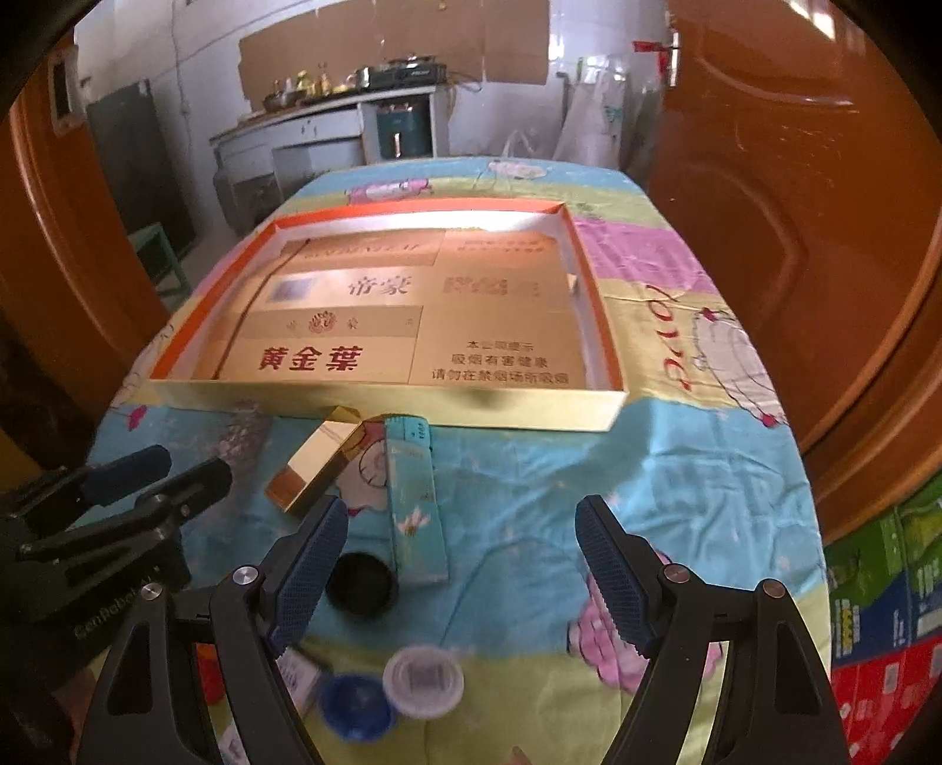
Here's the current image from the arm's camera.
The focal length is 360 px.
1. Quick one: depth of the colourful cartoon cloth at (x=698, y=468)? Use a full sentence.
The distance from the camera to the colourful cartoon cloth at (x=698, y=468) is 16.6 cm.
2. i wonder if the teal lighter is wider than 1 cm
yes
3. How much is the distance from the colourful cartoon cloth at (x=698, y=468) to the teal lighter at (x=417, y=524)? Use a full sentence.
A straight line from the colourful cartoon cloth at (x=698, y=468) to the teal lighter at (x=417, y=524) would be 15.0 cm long.
